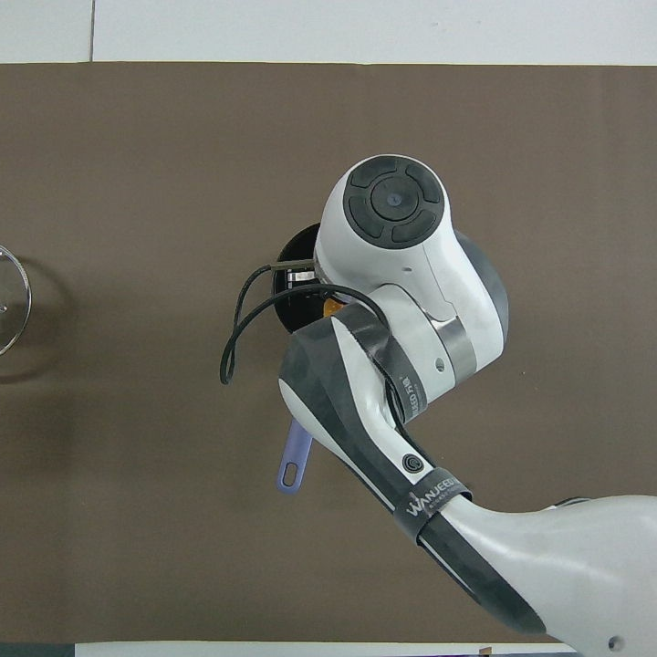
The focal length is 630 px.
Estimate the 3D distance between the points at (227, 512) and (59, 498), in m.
0.22
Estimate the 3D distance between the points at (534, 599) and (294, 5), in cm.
86.2
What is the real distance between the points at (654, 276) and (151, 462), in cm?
73.4
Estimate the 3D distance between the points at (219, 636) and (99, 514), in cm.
22.4
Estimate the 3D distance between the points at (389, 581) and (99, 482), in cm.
40.5
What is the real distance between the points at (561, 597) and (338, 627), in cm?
54.0
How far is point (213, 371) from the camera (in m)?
0.85
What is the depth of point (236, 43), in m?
0.91
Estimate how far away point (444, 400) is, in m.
0.85
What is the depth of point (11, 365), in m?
0.85
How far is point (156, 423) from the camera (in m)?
0.84
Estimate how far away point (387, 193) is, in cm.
41.8
